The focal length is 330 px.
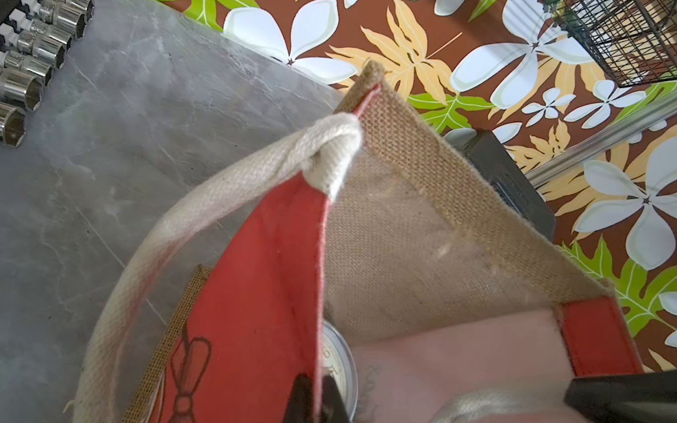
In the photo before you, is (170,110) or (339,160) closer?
(339,160)

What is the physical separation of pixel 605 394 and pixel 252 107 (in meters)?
0.412

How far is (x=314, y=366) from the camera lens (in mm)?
87

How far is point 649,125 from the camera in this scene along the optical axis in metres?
0.774

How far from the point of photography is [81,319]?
0.231 meters

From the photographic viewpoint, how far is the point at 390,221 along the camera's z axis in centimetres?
19.5

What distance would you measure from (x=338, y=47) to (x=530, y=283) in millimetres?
459

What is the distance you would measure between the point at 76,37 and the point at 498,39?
59.8 centimetres

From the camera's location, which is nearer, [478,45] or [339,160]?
[339,160]

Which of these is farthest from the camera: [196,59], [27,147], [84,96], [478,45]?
[478,45]

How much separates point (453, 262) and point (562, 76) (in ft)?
2.110

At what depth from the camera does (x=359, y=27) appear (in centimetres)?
52.0

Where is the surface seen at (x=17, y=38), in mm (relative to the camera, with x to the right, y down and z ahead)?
(-284, -144, 271)

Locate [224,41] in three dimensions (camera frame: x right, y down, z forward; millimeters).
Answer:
(-160, -223, 453)

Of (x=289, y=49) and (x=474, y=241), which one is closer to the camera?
(x=474, y=241)

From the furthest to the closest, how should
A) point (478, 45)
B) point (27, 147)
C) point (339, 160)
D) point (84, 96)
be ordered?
point (478, 45)
point (84, 96)
point (27, 147)
point (339, 160)

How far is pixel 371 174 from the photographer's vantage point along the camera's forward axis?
17.0 cm

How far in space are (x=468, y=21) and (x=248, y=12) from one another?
0.340 meters

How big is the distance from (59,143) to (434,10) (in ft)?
1.680

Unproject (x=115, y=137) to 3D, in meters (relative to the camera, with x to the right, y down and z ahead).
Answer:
(-0.214, -0.066, 0.302)

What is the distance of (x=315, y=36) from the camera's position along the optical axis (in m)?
0.521

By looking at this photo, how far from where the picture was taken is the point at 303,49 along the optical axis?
535 millimetres

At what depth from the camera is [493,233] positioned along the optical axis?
0.185 meters
